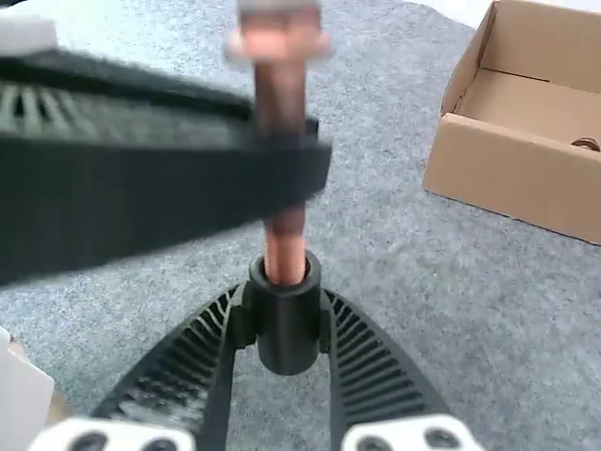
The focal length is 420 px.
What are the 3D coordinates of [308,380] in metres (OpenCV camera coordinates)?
(-0.001, 0.085, 0.235)

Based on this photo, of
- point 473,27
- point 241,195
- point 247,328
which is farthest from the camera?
point 473,27

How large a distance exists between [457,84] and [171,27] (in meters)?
0.328

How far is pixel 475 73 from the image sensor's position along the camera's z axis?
15.97 inches

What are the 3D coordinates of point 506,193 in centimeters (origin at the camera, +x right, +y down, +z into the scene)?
(13.4, -2.2, 28.9)

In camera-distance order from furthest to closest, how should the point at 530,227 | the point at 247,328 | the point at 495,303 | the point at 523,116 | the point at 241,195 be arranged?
1. the point at 523,116
2. the point at 530,227
3. the point at 495,303
4. the point at 247,328
5. the point at 241,195

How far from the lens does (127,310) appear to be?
26.1 cm

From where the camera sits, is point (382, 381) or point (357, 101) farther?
point (357, 101)

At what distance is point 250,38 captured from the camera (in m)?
0.079

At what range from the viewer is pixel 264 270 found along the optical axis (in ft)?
0.385

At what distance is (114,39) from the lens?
0.465m

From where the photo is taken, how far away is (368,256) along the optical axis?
28.4 centimetres

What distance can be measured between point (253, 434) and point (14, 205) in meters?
0.198

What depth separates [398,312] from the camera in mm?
259

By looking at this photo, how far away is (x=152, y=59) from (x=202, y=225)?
1.405ft

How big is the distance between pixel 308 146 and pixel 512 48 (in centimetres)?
38.8

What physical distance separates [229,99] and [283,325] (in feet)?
0.202

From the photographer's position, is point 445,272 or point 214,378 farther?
point 445,272

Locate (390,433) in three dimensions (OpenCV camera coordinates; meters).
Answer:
(0.014, 0.037, 0.075)

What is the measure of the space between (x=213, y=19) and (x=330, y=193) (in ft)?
0.990

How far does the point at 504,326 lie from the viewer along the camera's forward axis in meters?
0.253

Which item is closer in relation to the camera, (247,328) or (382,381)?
(382,381)

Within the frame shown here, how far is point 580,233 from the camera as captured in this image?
286mm
